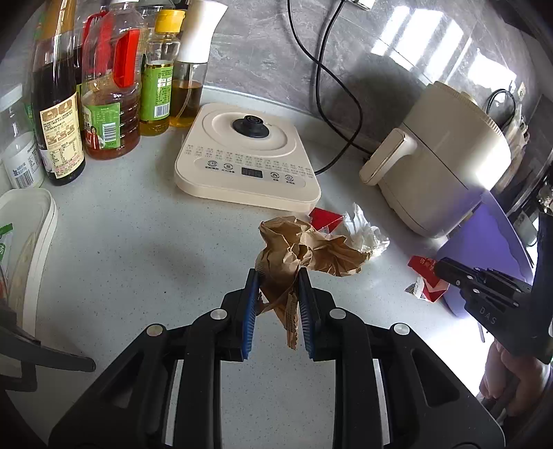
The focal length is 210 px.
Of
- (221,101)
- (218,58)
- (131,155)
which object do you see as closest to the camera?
(131,155)

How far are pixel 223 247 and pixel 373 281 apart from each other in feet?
0.575

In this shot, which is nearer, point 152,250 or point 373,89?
point 152,250

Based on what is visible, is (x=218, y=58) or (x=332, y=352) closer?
(x=332, y=352)

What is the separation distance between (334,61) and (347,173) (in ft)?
0.711

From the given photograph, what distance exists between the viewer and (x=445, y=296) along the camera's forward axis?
0.816ft

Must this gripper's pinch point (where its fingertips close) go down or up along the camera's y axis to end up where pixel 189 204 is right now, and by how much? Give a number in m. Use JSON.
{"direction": "up", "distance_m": 0.053}

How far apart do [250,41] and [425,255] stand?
1.568ft

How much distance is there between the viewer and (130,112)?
0.603ft

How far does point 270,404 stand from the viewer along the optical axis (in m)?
0.115

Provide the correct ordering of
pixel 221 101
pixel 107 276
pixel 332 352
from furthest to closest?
pixel 221 101 > pixel 107 276 > pixel 332 352

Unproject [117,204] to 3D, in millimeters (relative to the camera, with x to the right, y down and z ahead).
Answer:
(-161, -17, 172)

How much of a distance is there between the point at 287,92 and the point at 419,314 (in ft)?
1.383

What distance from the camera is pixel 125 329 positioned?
113 millimetres

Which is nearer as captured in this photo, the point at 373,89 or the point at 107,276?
the point at 107,276

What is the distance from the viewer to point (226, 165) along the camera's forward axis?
8.75 inches

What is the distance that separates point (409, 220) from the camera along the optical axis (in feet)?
1.038

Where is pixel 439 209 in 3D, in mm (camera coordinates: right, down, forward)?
(271, -20, 276)

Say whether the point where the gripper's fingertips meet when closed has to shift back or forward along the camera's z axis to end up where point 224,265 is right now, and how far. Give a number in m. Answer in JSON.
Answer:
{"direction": "forward", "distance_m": 0.049}

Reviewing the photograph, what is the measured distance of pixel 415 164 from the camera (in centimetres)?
28.9

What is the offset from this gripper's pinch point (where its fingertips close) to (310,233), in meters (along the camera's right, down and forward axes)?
(0.022, -0.027, 0.003)

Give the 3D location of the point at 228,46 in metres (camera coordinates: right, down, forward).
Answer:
(-0.079, -0.292, 0.260)

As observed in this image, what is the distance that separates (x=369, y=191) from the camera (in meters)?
0.364

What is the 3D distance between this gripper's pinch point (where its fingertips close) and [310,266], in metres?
0.026

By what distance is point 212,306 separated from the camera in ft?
0.502

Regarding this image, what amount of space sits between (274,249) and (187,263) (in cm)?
9.1

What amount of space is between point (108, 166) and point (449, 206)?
0.500 metres
